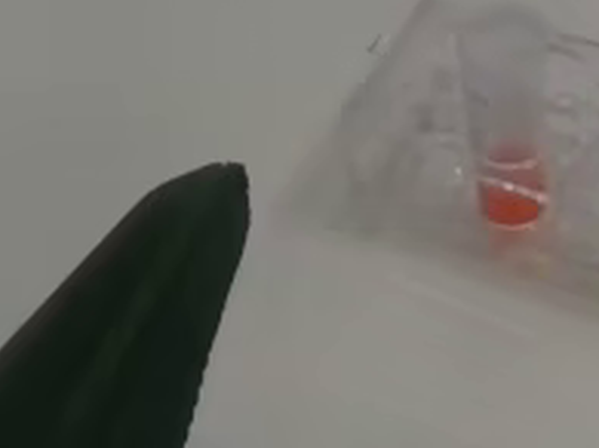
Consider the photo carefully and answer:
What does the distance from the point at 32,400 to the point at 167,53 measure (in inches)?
18.03

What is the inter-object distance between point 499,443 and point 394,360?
56 millimetres

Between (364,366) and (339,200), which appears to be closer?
(364,366)

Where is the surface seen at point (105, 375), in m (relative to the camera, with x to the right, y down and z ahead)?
(-0.016, 0.013, 0.091)

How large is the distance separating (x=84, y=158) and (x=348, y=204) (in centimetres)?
13.0

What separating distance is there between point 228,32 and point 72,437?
46.5 centimetres

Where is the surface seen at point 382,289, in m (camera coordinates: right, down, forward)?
(0.036, 0.028, 0.423)

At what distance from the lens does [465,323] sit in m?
0.406

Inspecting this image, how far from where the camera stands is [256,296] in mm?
435

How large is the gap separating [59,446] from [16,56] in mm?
492

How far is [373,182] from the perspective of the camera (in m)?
0.458

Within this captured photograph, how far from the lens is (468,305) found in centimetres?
41.0

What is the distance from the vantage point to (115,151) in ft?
1.637

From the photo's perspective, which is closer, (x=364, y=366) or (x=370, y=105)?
(x=364, y=366)

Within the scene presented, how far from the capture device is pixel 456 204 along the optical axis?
44.0 centimetres

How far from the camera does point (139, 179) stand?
486 mm

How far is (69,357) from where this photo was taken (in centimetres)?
9.3

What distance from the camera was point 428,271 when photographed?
425mm

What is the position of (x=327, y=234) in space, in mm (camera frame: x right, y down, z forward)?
(14, 5, 447)

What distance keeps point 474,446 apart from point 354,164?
0.497 feet
